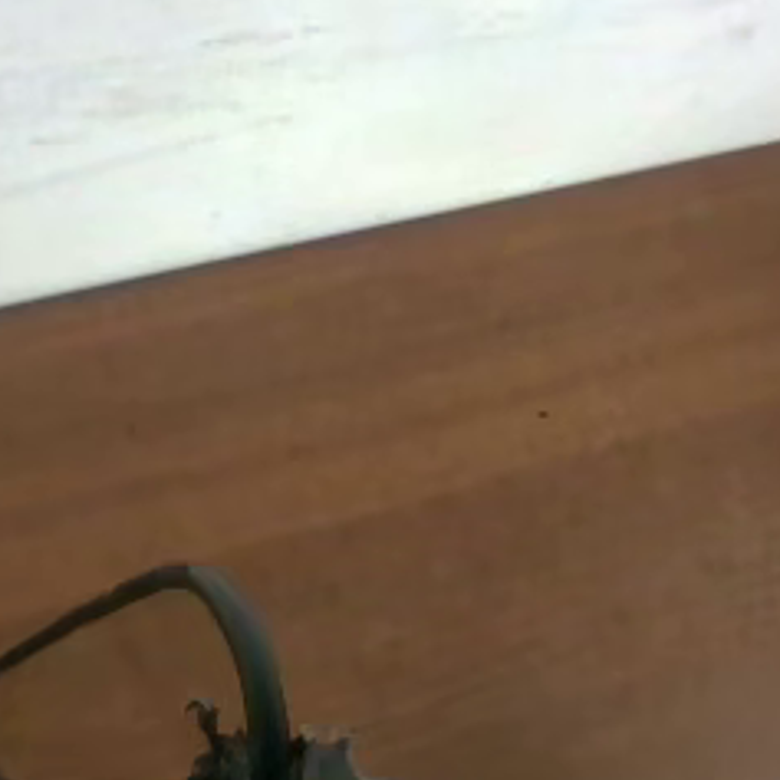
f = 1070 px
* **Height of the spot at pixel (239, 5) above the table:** 163 mm
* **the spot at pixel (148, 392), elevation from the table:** 0 mm
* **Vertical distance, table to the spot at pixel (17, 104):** 131 mm
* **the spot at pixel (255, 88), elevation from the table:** 117 mm
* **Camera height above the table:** 453 mm
